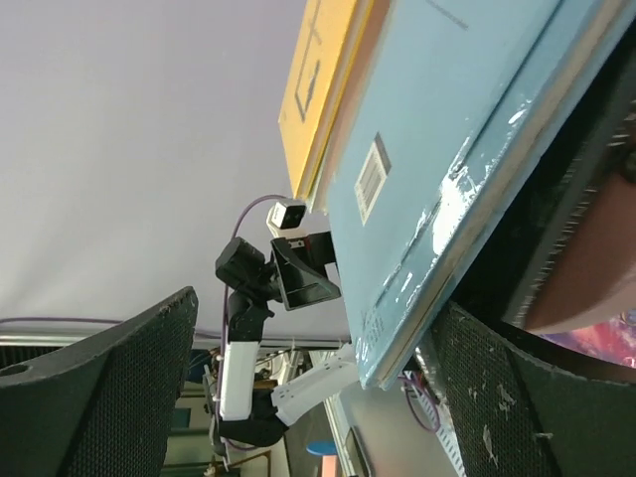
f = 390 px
* **real distance pixel (x=527, y=196) to pixel (x=586, y=79):** 3.7 cm
* **pixel (x=235, y=389) depth:** 67.5 cm
* **pixel (x=479, y=426) to pixel (x=283, y=342) straight line:** 103.9 cm
* **depth of pixel (x=310, y=396):** 73.3 cm
* **nearer item, pixel (x=251, y=314) vs pixel (x=479, y=426):** Pixel (x=479, y=426)
* **nearer of pixel (x=586, y=79) and pixel (x=283, y=342):** Pixel (x=586, y=79)
* **depth reading for pixel (x=527, y=196):** 12.1 cm
